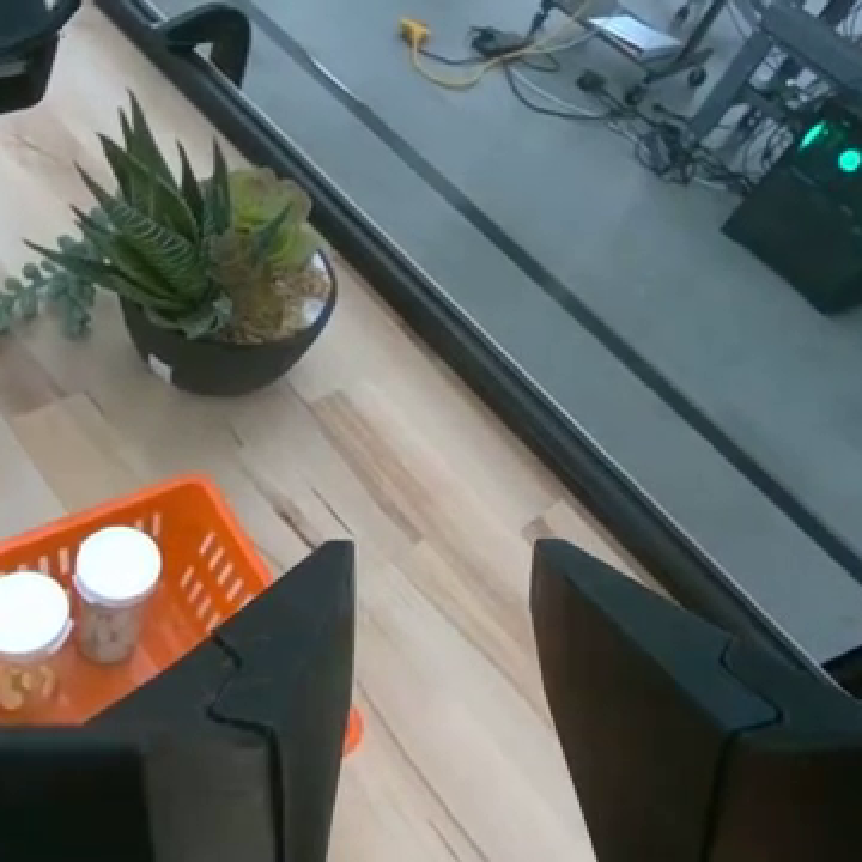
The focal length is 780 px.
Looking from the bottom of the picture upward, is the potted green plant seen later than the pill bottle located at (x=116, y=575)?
Yes.
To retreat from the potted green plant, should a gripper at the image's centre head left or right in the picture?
Right.
